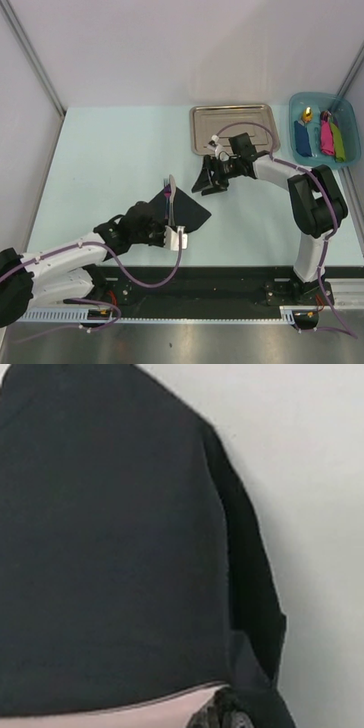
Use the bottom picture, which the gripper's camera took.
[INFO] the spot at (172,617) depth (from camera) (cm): 22
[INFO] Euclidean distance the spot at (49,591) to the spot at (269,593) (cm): 8
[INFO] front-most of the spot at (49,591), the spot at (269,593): spot at (269,593)
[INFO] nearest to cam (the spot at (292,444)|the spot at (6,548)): spot at (292,444)
